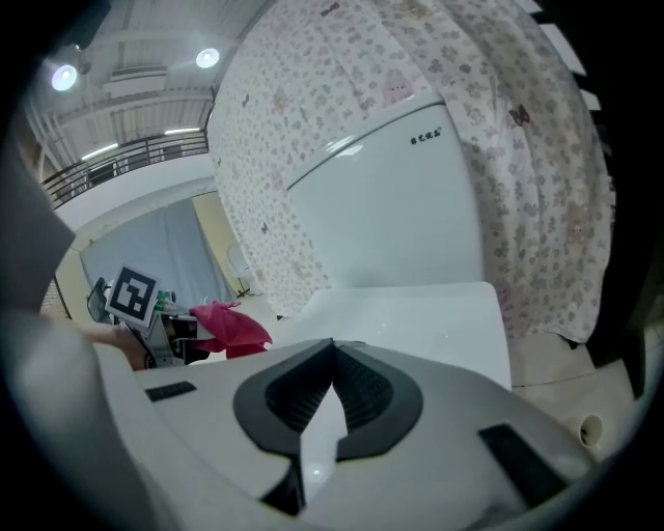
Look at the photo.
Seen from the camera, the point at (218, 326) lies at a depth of 18.1 cm.
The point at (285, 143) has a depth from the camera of 54.9 cm.
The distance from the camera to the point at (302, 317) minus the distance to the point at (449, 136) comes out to 17.8 cm.
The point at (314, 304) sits 34.7 cm from the camera.
